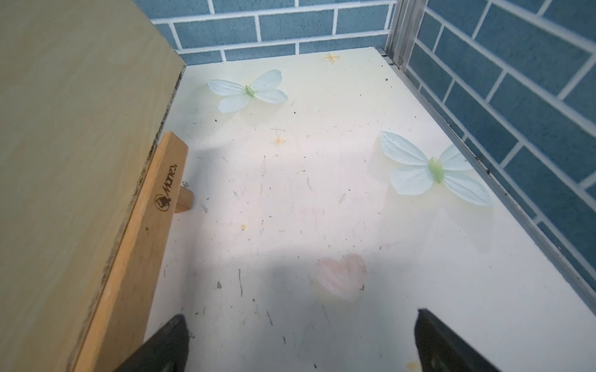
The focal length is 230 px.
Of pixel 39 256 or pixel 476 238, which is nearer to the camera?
pixel 39 256

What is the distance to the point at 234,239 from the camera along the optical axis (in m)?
0.186

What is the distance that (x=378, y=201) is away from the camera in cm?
20.8

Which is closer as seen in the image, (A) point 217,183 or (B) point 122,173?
(B) point 122,173

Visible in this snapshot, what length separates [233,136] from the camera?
0.263 meters

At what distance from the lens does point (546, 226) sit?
23.8 centimetres

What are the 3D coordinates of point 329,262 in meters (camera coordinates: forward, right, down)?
(0.175, 0.024, 0.054)

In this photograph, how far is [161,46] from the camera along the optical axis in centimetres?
22.0

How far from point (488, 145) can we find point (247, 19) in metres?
0.375

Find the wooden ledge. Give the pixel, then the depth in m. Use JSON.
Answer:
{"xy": [134, 254], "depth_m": 0.118}

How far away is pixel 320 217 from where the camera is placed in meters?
0.198

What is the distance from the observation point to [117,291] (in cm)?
10.8

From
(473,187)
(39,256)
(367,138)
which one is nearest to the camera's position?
(39,256)

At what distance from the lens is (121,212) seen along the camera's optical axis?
0.444 ft

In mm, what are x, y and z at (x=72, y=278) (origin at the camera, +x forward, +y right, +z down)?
(105, -104, 40)

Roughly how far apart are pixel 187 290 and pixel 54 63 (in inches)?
5.86

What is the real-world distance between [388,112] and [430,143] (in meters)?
0.063

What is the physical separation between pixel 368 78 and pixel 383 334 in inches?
11.86
